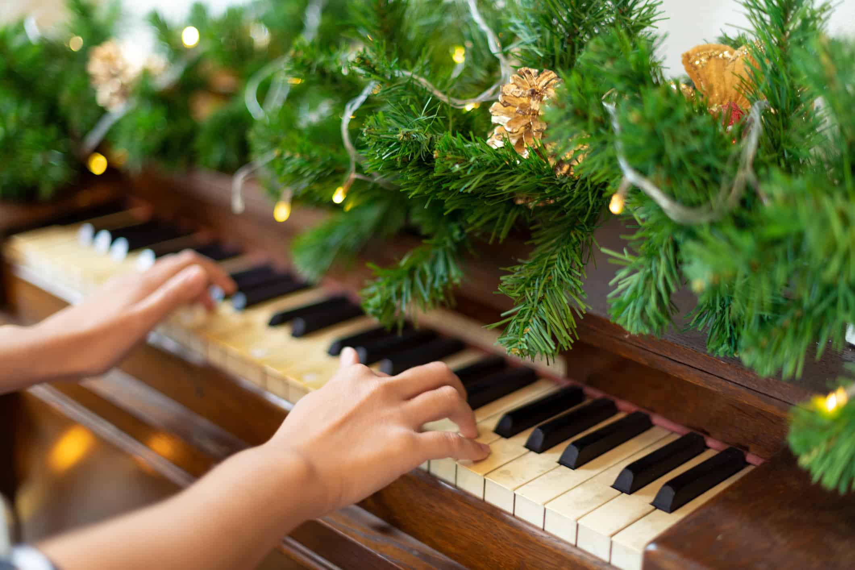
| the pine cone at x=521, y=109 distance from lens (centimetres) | 73 |
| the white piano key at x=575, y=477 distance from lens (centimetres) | 76 |
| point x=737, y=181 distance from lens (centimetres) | 62 |
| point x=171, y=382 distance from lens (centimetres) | 102 |
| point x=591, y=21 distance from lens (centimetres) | 73 |
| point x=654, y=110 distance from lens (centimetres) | 61 |
